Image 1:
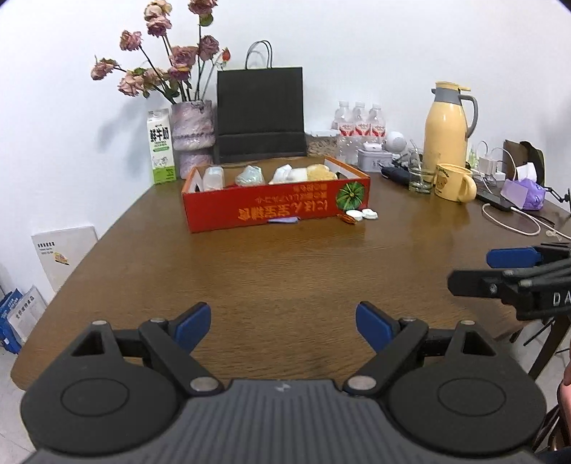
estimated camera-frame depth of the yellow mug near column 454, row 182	56 cm
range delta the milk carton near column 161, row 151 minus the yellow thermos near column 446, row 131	13 cm
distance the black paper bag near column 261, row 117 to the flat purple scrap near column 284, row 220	42 cm
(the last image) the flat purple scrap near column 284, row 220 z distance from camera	46 cm
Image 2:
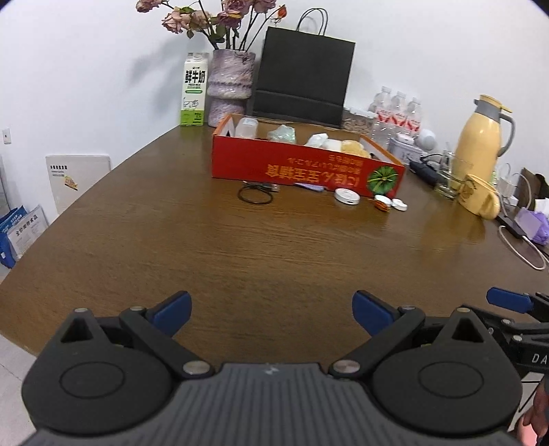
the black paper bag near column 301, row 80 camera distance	62 cm
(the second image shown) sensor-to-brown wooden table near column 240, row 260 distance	25 cm
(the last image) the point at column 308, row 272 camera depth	25 cm
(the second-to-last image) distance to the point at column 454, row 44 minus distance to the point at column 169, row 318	49 cm
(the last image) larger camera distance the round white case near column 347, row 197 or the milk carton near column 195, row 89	The milk carton
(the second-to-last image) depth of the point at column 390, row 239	41 cm
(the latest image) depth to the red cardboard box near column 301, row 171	39 cm
